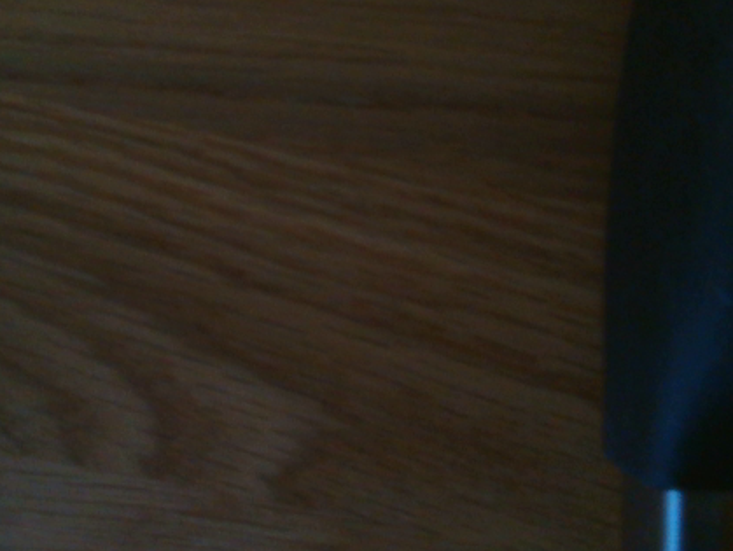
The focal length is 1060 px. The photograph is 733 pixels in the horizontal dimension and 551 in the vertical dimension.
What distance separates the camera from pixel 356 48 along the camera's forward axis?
15.2cm

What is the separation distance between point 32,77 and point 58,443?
52 mm

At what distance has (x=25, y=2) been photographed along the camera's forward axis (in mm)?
149

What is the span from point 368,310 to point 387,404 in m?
0.014

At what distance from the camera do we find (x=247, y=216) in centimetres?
15.1

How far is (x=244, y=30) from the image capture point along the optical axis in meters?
0.151

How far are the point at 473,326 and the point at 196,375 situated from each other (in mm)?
40

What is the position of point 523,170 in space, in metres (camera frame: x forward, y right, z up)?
(0.153, 0.023, 0.015)

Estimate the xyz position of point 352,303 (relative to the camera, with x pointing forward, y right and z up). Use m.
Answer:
(0.152, -0.002, -0.004)

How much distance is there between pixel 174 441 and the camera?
15.1 centimetres

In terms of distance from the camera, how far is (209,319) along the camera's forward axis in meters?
0.151

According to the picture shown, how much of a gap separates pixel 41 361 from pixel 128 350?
0.012 m

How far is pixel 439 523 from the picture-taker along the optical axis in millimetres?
153

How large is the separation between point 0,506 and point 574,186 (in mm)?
93

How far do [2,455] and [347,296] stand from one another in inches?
2.11

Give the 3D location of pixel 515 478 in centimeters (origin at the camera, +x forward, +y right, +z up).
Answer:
(15.4, 2.1, -2.9)

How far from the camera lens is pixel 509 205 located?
153mm

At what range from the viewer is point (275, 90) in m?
0.151
